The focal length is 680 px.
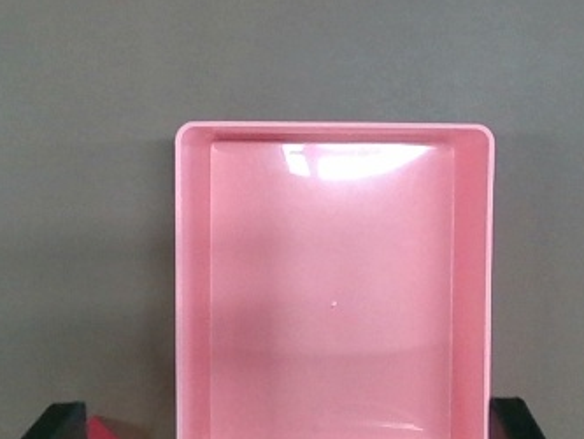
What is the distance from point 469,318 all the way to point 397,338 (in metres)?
0.081

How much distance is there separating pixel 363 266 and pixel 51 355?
0.292 meters

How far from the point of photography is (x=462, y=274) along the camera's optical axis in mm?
579

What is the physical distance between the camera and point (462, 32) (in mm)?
586

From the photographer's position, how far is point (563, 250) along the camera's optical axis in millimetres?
602

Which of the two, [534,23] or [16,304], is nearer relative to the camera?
[534,23]

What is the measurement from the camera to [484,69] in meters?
0.588

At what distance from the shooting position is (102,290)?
0.625 metres

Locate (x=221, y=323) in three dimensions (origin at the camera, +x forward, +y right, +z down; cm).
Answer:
(62.3, -6.2, 9.2)

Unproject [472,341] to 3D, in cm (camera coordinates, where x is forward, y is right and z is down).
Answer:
(54.7, 14.6, 9.8)

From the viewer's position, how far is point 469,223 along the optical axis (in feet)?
1.811

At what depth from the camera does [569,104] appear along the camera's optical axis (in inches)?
23.15

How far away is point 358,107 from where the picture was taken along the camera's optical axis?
597 mm

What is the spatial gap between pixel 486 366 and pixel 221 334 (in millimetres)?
236

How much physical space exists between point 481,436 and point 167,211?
0.323 metres

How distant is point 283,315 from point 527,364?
22.5 cm

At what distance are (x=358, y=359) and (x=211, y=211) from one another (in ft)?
0.613

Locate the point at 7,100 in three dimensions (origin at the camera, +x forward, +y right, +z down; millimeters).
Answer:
(610, -251, -106)

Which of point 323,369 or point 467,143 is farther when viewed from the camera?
point 323,369

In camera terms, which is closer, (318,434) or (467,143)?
(467,143)

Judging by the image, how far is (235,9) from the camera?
59.3 centimetres
